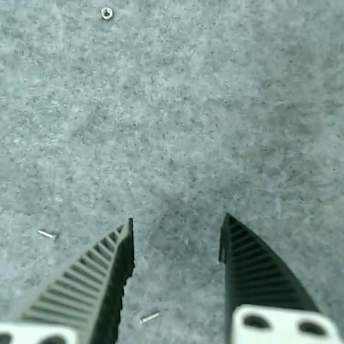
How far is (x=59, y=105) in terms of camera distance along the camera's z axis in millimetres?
153

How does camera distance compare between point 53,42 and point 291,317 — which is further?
point 53,42

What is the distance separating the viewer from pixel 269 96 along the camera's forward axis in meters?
0.160

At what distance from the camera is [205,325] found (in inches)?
5.91

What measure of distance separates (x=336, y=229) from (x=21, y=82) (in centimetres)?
16.6

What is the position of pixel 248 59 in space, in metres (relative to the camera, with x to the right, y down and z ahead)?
(0.038, -0.055, 0.160)

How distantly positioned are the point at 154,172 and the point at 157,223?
0.95 inches

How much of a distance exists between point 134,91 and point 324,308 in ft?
0.448

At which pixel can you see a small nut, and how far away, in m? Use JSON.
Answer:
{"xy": [107, 13], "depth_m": 0.158}

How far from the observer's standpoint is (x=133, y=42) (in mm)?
157

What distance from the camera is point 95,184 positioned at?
0.152m

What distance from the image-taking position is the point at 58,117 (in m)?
0.152

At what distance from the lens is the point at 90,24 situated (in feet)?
0.514

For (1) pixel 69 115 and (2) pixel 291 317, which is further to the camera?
(1) pixel 69 115

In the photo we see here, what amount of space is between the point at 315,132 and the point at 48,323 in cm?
14.1

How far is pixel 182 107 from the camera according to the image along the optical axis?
0.156 m

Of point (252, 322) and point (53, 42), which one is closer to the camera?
point (252, 322)

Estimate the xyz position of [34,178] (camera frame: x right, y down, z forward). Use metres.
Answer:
(-0.064, 0.003, 0.150)
